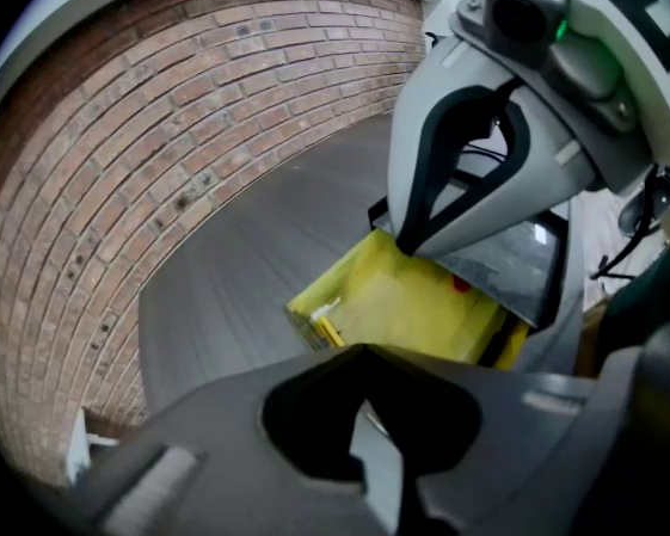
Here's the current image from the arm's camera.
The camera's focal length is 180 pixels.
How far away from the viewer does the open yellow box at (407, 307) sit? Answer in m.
Approximately 0.195 meters.
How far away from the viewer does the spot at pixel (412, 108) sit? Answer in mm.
It's roughly 67 millimeters from the lens.
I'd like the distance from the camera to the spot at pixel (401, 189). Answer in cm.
Maybe 9.0 centimeters.
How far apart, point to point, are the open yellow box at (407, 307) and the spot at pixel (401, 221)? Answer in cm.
I'd say 12.9 centimeters.
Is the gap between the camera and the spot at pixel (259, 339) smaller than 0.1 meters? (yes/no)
no
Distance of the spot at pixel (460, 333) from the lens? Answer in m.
About 0.161 meters from the camera.
